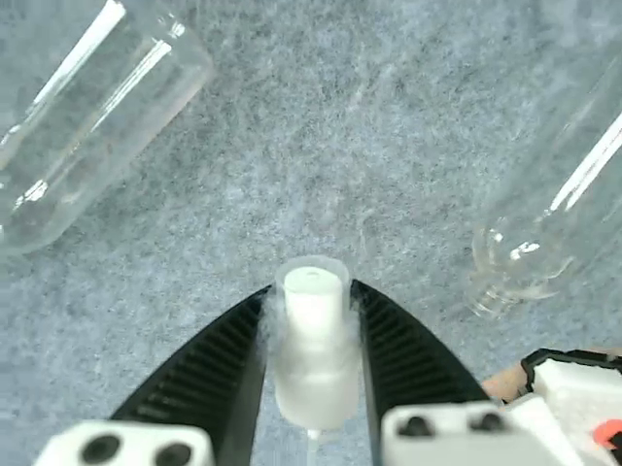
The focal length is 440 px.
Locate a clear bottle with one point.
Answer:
[87,126]

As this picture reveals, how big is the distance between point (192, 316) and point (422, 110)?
0.136 m

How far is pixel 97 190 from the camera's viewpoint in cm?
16.8

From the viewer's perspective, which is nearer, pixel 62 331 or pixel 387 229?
pixel 387 229

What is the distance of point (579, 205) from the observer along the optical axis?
0.608 ft

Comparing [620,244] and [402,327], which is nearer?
[402,327]

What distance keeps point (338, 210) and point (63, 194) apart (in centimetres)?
10.7

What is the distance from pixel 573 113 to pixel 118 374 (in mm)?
236

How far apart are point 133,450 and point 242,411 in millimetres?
27

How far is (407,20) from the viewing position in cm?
14.2

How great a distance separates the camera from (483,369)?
238 millimetres

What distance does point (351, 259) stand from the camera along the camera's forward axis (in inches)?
7.62

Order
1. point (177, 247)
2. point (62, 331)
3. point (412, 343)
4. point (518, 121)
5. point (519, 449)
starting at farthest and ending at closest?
1. point (62, 331)
2. point (177, 247)
3. point (518, 121)
4. point (412, 343)
5. point (519, 449)

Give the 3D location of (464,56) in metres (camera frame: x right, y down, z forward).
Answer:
(0.052, -0.060, 0.149)

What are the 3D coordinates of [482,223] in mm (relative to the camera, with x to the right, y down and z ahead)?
(73, -4, 187)

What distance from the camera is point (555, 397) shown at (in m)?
0.212

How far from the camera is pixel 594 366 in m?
0.226

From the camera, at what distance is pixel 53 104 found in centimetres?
15.0
